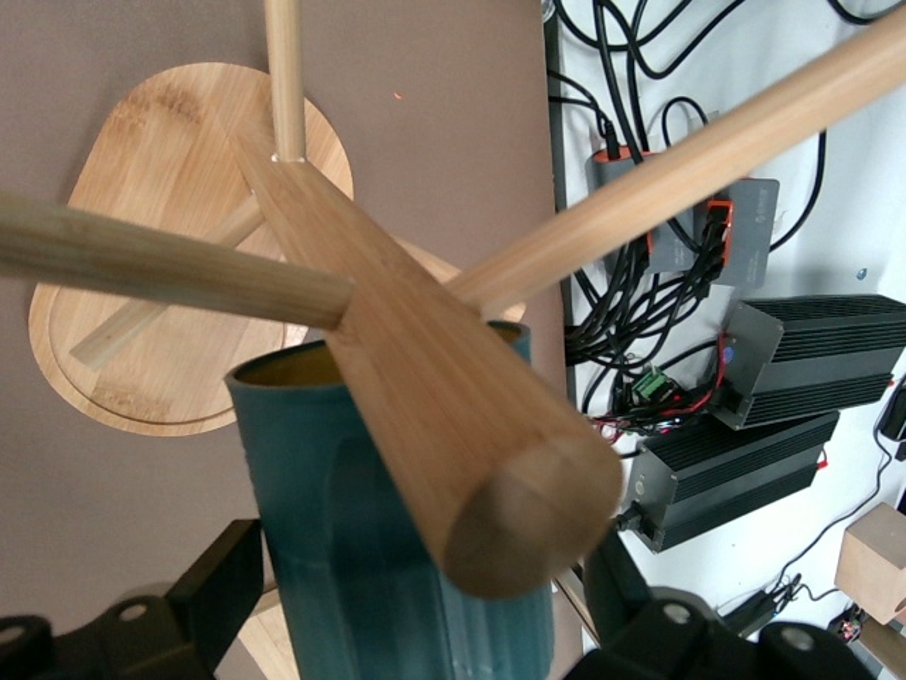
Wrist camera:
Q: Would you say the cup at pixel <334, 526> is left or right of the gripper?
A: Looks like left.
